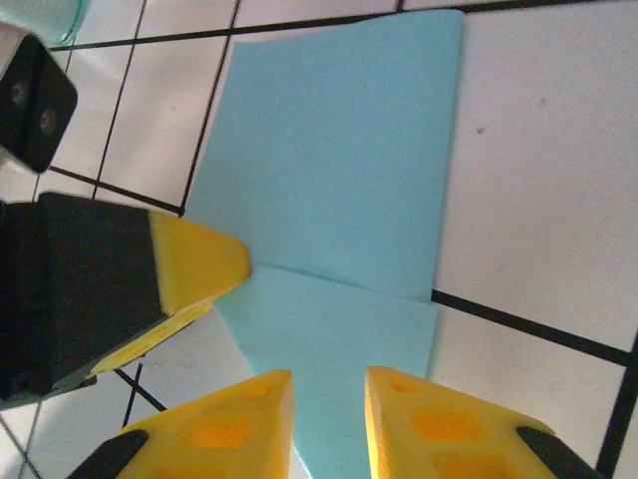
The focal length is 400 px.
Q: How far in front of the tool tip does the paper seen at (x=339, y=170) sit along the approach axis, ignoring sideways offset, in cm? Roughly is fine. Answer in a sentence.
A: The approach-axis offset between the TCP and the paper seen at (x=339, y=170) is 9 cm.
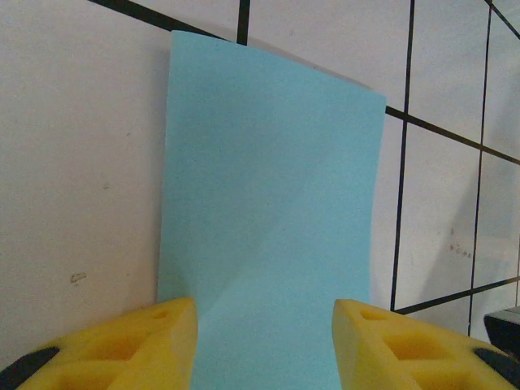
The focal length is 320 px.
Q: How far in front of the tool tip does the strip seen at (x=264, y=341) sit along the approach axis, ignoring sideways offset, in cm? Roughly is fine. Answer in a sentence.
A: The approach-axis offset between the TCP and the strip seen at (x=264, y=341) is 1 cm.
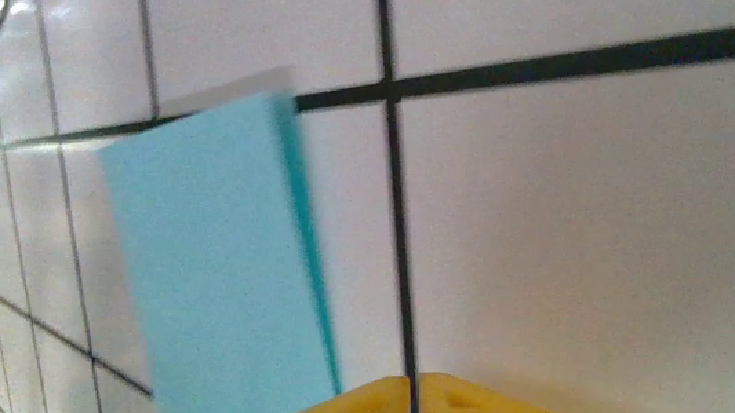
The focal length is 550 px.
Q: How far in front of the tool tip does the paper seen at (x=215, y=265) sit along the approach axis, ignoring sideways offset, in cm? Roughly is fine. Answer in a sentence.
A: The approach-axis offset between the TCP and the paper seen at (x=215, y=265) is 6 cm.
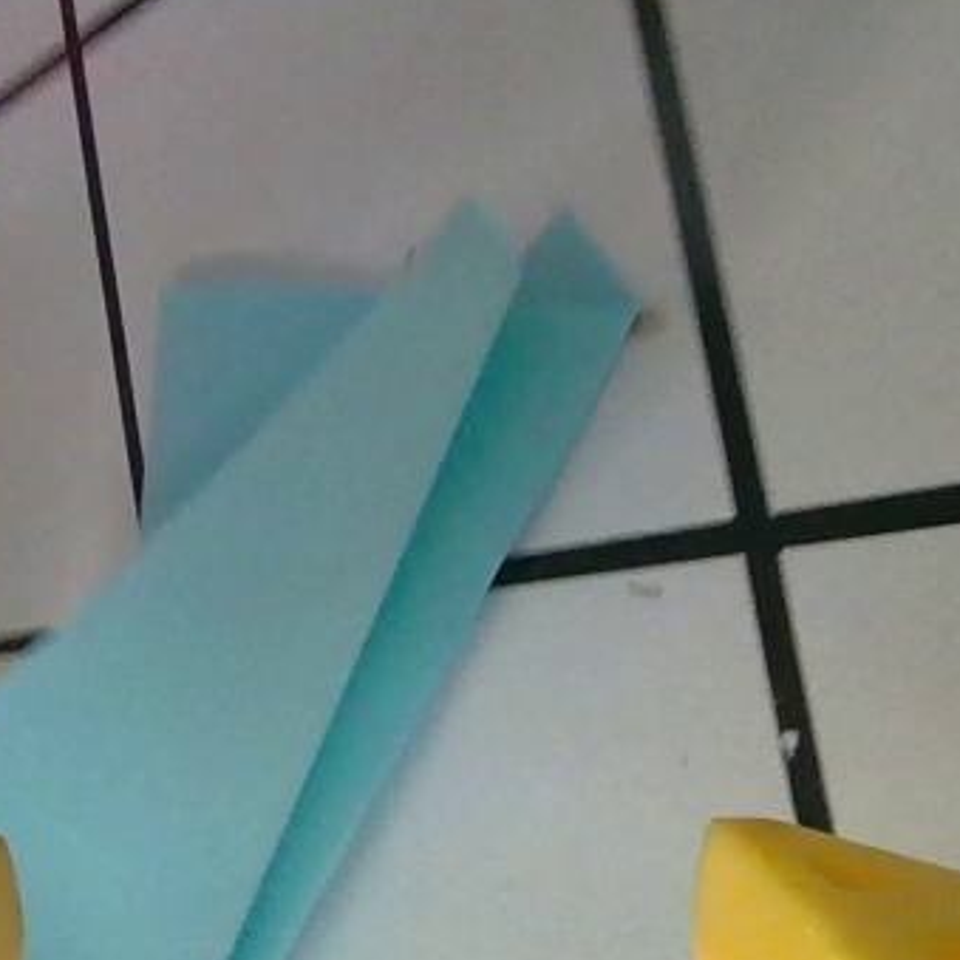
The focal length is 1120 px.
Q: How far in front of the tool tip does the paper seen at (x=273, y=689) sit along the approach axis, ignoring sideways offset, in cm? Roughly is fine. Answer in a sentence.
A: The approach-axis offset between the TCP and the paper seen at (x=273, y=689) is 6 cm.
